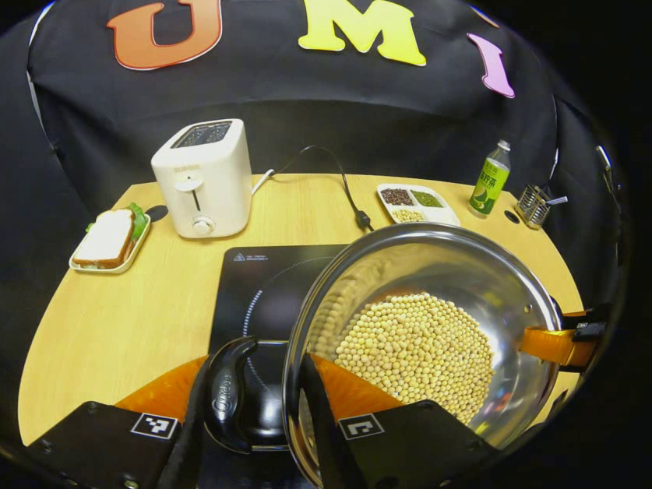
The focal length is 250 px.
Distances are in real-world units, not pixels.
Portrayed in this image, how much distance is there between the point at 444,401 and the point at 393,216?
343mm

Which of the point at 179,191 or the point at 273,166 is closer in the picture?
the point at 179,191

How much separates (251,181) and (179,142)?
0.198 meters

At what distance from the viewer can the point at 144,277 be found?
0.280 m

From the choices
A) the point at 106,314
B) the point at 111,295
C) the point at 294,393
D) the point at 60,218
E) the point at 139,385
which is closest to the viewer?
the point at 294,393

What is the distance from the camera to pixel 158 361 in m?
0.198

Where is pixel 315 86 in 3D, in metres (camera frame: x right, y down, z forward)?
(0.002, -0.398, 0.451)

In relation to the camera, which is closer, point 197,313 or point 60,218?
point 197,313

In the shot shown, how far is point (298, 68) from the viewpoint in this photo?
41.3 centimetres

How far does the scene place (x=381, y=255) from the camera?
0.639 feet

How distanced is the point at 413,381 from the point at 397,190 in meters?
0.430

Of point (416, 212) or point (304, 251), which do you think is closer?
point (304, 251)

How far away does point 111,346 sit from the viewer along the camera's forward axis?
0.192m

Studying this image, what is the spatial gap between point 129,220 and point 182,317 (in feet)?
0.699

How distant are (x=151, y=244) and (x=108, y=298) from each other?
126mm

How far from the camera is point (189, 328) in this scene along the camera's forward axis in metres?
0.239

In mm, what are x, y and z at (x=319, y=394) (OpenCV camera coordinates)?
(1, 72, 89)

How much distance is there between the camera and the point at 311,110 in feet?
1.618

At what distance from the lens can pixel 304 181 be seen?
0.520 metres

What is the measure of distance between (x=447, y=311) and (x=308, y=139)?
50.1cm

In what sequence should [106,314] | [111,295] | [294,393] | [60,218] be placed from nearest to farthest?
1. [294,393]
2. [106,314]
3. [111,295]
4. [60,218]

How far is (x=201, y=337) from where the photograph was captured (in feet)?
0.766

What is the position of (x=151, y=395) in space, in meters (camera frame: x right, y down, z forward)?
(-0.069, 0.074, 0.068)
